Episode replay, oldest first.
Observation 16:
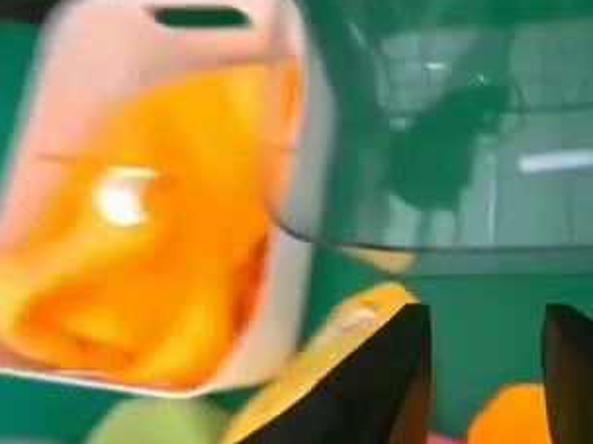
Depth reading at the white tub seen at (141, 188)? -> 288 mm.
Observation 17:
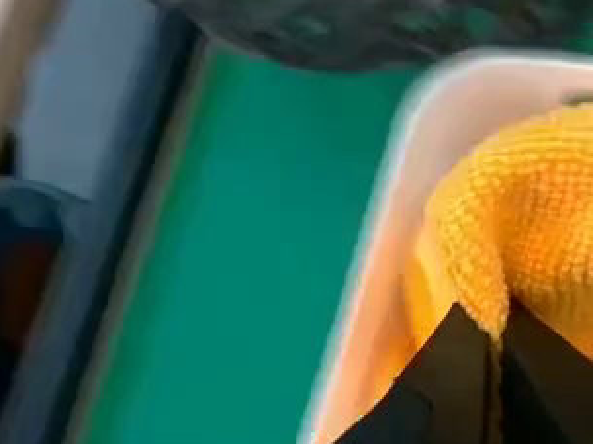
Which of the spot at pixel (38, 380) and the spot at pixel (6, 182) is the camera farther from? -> The spot at pixel (6, 182).
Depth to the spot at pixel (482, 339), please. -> 86 mm.
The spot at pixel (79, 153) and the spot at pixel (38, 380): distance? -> 110 mm.
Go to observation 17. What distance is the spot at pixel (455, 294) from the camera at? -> 96 mm.
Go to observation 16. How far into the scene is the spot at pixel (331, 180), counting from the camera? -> 370 mm.
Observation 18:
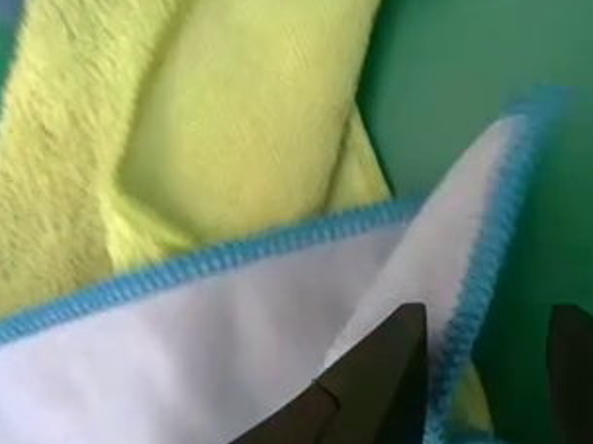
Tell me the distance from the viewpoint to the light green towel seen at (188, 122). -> 148 mm.
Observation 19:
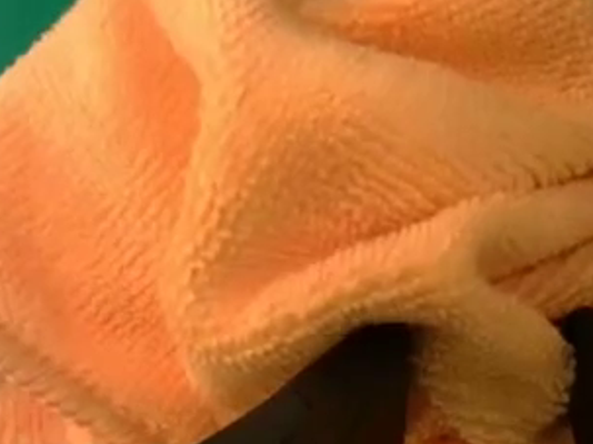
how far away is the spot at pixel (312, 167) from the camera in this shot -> 84 mm.
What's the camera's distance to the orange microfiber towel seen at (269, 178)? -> 85 mm.
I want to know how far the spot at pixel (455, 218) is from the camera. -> 81 mm.
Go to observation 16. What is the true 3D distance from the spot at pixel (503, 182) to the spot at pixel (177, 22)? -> 206 mm.
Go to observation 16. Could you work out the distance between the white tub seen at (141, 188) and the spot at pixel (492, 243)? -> 176 mm.
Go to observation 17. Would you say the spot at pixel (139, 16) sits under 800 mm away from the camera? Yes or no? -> Yes.
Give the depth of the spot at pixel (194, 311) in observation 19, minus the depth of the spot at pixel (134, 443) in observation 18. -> -60 mm.
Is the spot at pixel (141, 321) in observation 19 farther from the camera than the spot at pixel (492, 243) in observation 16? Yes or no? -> No.
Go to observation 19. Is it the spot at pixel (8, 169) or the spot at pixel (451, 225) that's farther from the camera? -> The spot at pixel (8, 169).
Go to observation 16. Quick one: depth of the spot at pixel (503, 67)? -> 355 mm.
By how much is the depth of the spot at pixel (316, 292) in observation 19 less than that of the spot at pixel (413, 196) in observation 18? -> 60 mm.
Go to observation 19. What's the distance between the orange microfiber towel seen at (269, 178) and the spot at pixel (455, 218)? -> 25 mm.
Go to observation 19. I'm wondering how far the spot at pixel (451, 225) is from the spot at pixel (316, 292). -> 20 mm.
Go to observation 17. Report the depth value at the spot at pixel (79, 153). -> 336 mm.
